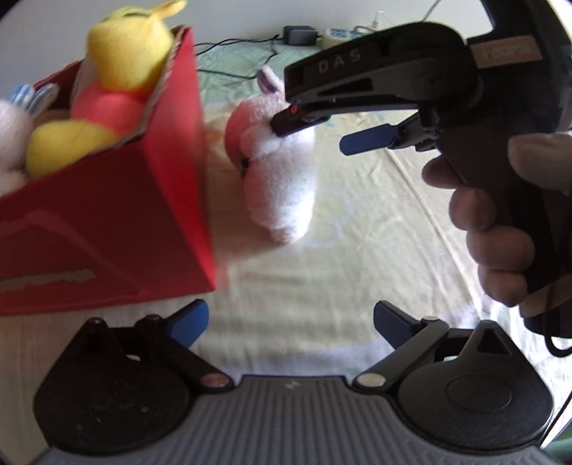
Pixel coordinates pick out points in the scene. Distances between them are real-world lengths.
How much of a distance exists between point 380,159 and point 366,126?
5.8cm

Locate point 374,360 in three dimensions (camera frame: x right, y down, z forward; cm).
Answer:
(5.0, 7.8, 15.3)

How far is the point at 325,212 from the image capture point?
0.699ft

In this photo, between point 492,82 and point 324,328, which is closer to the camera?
point 492,82

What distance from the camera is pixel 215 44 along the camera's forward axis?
1.401 ft

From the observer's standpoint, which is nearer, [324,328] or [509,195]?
[509,195]

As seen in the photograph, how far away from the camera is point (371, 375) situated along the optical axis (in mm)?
62

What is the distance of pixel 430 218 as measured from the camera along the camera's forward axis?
0.710ft

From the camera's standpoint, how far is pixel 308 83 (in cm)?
9.9

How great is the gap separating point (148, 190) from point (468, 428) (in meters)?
0.12

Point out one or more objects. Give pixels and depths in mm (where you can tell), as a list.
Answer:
- white plush (11, 132)
- yellow plush (125, 61): 87 mm
- red box (107, 215): 88 mm
- rabbit (282, 179): 158 mm

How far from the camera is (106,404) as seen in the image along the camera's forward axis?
0.134 ft

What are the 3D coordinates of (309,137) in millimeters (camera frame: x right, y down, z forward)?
(10, -69, 173)

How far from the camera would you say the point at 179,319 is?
10.1 cm

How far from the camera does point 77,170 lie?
6.6 cm

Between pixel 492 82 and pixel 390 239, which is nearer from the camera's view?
pixel 492 82

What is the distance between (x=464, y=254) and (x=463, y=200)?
137 millimetres

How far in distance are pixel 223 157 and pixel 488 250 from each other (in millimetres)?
230
